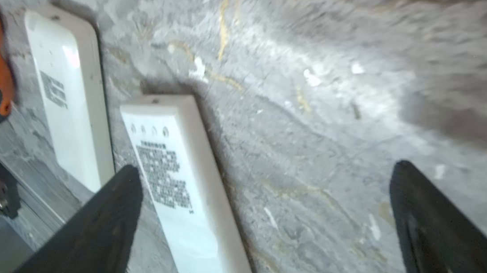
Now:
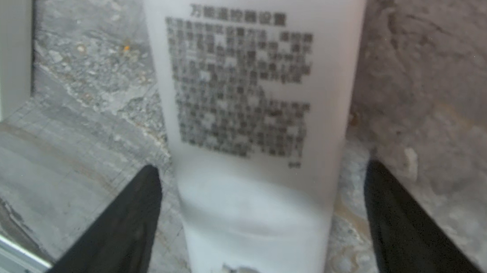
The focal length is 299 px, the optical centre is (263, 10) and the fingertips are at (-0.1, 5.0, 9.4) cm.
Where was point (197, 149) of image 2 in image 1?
[159, 204]
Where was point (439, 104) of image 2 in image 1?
[262, 180]
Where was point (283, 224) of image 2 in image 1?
[202, 248]
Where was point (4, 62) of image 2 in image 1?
[100, 162]
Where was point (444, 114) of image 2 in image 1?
[268, 186]
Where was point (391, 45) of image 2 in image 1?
[231, 150]
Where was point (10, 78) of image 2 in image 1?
[103, 169]
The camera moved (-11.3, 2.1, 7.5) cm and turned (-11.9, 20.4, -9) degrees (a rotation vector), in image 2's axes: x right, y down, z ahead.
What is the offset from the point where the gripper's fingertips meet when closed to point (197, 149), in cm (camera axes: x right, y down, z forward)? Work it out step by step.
Match in image 1: (159, 204)
Lens distortion: small
With the camera's turn undone = (159, 204) rotated by (11.9, -20.4, 9) degrees = (7, 129)
Shift in x = 7 − 197 = -190 px
Pixels from centre = 7 − 263 = -256 px
Depth = (focal length × move right − pixels from centre × move ahead) / shift = (299 × (-11.3) − (-256) × 7.5) / (-190) = (-3378.7 − (-1920)) / (-190) = -1458.7 / (-190) = 7.7 cm
Right of the camera ≈ -1.7 cm
Down from the camera ≈ 3.4 cm
Offset = (right, down, depth) − fingertips = (-1.7, 3.4, 7.7) − (-0.1, 5.0, 9.4) = (-1.6, -1.6, -1.7) cm
Between the fingers? no
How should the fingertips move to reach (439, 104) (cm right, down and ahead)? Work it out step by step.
Match in image 1: (262, 180)
Lens distortion: small
With the camera's turn undone = (262, 180) rotated by (11.9, -20.4, 9) degrees = (134, 105)
Shift in x = 134 − 439 = -305 px
Pixels from centre = 134 − 263 = -129 px
Depth = (focal length × move right − pixels from centre × move ahead) / shift = (299 × (-11.3) − (-129) × 7.5) / (-305) = (-3378.7 − (-967.5)) / (-305) = -2411.2 / (-305) = 7.9 cm
Right of the camera ≈ 4.7 cm
Down from the camera ≈ 2.3 cm
Offset = (right, down, depth) − fingertips = (4.7, 2.3, 7.9) − (-0.1, 5.0, 9.4) = (4.8, -2.7, -1.5) cm
Between the fingers? no
